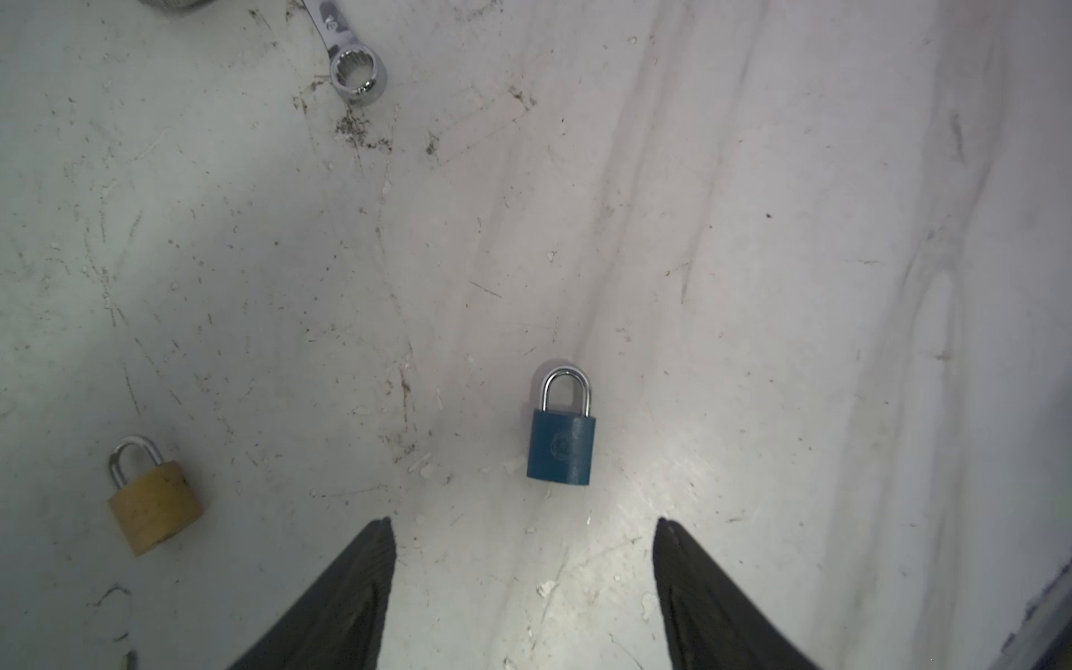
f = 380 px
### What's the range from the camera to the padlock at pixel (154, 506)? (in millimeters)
Around 147 millimeters

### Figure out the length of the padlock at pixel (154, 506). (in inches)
Around 1.8 inches

